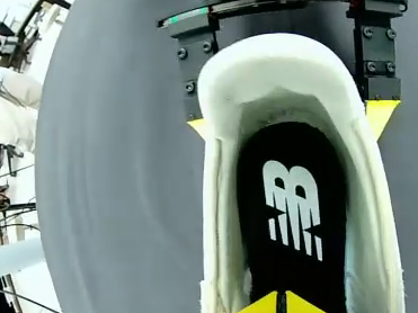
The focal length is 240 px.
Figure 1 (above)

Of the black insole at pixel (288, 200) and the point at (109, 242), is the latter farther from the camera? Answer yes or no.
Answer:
Yes.
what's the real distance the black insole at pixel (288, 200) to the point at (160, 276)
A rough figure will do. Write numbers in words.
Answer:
Fifteen centimetres.
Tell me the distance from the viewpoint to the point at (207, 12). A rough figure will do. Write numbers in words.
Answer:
Eleven centimetres.
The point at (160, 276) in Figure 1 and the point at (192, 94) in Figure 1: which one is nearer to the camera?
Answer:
The point at (192, 94) in Figure 1.
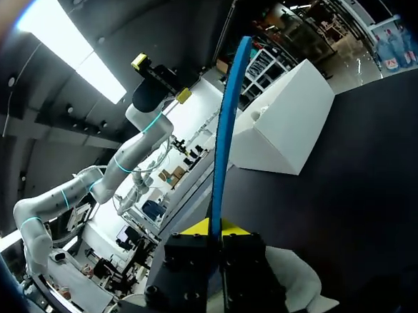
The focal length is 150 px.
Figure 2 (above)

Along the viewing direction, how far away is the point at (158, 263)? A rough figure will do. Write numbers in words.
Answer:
Fifty-four centimetres.
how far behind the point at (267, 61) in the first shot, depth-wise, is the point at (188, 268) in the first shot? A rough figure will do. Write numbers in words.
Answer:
Twelve centimetres.
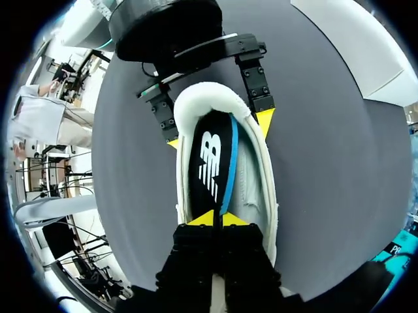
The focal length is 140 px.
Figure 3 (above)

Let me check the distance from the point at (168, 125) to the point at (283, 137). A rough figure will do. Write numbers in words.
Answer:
Fourteen centimetres.
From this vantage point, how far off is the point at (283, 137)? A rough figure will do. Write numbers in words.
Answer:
Seventeen centimetres.
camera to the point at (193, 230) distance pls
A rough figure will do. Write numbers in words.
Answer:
Eight centimetres.
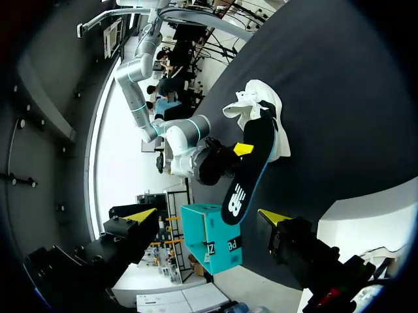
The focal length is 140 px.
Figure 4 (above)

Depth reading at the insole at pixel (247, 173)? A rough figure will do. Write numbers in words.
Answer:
Twenty-five centimetres.
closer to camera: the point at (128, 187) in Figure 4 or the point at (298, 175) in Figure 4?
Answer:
The point at (298, 175) in Figure 4.
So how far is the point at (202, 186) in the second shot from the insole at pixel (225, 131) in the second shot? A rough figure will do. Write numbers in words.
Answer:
One hundred one centimetres.
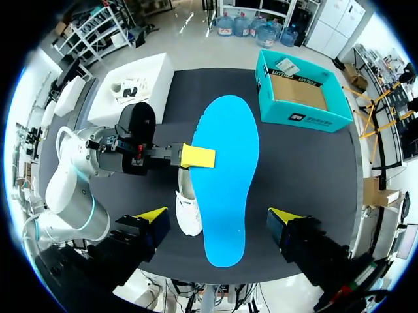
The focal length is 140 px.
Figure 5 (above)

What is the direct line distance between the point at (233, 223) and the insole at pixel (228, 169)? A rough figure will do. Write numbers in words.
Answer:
Seven centimetres.
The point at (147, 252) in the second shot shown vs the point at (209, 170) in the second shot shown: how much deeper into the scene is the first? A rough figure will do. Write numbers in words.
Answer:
Two hundred forty-four centimetres.
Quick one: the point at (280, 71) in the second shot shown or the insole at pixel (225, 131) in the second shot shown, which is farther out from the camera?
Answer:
The point at (280, 71) in the second shot shown.
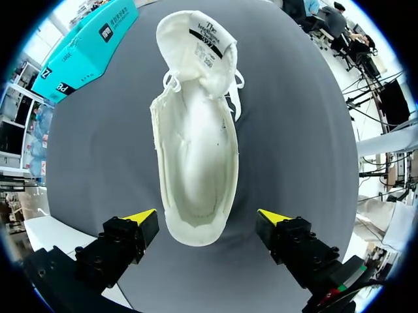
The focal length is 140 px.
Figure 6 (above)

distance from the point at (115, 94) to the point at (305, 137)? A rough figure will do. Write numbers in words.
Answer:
Forty centimetres.
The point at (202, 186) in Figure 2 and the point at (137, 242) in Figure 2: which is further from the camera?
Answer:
The point at (137, 242) in Figure 2.
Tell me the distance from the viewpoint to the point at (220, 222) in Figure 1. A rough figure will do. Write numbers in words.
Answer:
Nine centimetres.
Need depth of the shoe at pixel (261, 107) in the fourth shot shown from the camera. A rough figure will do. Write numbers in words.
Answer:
Thirty-four centimetres.
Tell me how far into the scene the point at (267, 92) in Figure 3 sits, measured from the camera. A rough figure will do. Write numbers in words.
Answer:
Eleven centimetres.
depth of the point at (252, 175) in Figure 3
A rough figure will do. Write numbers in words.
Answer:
Ten centimetres.
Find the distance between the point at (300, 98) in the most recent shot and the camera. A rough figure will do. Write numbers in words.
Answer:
Twenty-two centimetres.
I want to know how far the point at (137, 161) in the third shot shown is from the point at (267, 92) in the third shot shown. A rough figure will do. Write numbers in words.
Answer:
Twenty-three centimetres.
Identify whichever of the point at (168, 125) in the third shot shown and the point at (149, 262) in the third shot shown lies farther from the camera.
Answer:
The point at (149, 262) in the third shot shown.
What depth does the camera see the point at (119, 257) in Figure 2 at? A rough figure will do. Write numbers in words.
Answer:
Three hundred seventy-eight centimetres.
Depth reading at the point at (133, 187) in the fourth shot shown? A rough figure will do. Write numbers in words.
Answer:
Two hundred eighty-seven centimetres.
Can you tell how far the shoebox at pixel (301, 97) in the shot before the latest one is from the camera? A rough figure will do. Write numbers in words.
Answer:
Fifty-two centimetres.
